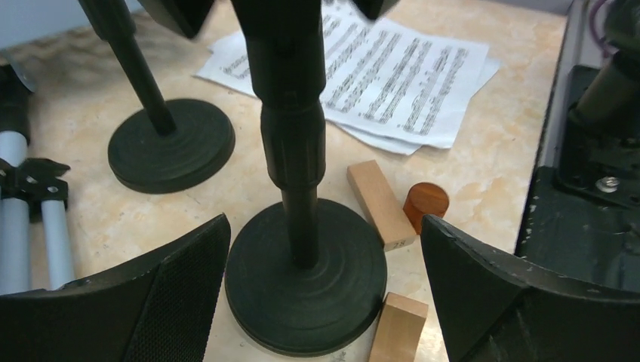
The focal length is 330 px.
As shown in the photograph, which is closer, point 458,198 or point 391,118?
point 458,198

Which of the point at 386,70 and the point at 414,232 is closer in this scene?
the point at 414,232

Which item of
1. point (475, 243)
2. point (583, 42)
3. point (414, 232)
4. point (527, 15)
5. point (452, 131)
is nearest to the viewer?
point (475, 243)

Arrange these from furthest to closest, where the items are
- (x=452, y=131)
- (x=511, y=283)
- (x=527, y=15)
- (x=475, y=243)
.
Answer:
(x=527, y=15) → (x=452, y=131) → (x=475, y=243) → (x=511, y=283)

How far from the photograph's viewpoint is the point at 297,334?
0.19m

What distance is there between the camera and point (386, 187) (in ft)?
0.84

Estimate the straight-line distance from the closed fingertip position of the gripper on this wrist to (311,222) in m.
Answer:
0.02

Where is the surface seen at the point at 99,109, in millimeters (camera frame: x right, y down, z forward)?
(-235, -74, 335)

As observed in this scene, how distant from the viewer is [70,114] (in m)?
0.33

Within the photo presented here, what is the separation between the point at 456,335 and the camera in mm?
110

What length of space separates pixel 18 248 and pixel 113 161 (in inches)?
3.64

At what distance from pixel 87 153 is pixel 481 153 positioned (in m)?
0.36

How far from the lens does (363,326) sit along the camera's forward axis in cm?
19.9

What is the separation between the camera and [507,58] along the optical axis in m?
0.40

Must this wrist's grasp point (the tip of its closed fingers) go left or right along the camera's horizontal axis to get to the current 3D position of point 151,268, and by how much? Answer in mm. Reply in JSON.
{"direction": "left", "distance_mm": 46}

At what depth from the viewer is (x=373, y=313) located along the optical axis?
0.20 m

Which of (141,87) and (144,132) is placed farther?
(144,132)

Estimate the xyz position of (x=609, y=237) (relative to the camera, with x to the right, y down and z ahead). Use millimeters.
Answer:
(211, 42, 239)

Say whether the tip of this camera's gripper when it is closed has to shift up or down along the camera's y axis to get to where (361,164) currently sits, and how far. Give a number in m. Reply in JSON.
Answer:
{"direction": "up", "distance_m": 0.033}

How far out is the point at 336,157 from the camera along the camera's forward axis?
11.61 inches

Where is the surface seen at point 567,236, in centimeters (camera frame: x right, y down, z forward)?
(18.2, 4.2, 24.1)

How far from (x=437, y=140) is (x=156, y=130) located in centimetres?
24.9

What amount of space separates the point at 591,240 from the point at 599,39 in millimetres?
335

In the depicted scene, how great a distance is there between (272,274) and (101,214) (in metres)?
0.15

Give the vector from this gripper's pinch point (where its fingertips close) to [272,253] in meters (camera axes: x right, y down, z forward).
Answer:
(-0.036, 0.030, 0.073)

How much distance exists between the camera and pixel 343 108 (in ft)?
1.10

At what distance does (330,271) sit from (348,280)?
0.042 ft
